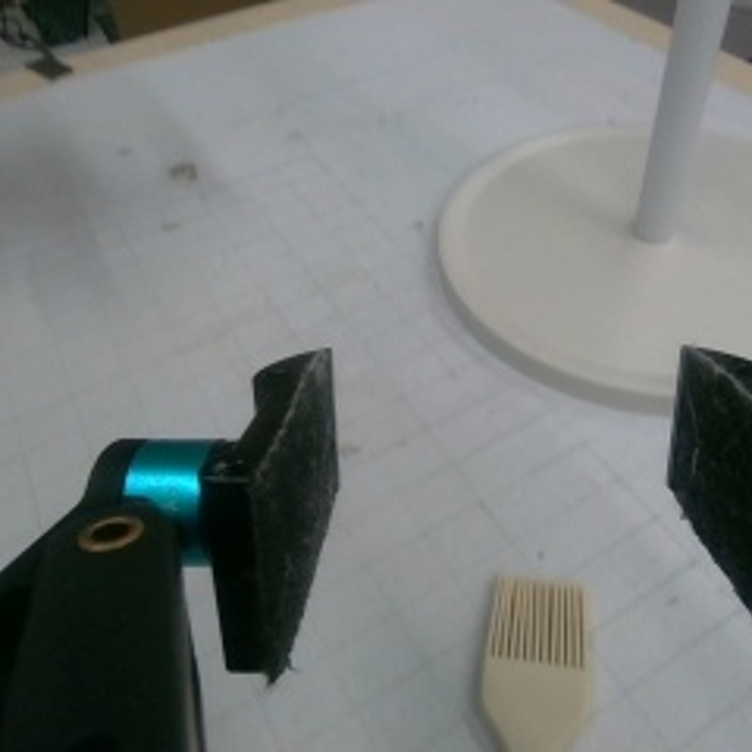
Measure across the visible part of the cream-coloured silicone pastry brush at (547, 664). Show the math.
Real span ≈ 3.1 cm
Opposite edges: (484, 664), (590, 664)
Span in the image = 590 − 484 = 106 px
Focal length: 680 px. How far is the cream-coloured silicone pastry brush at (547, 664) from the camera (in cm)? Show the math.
Depth = focal length × real span ÷ span in the image = 680 × 3.1 ÷ 106 = 19.9 cm
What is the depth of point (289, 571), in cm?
7.9
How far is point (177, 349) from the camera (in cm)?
30.7
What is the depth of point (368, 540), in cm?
23.9
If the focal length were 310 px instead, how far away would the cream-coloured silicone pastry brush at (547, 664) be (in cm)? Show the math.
Depth = focal length × real span ÷ span in the image = 310 × 3.1 ÷ 106 = 9.1 cm
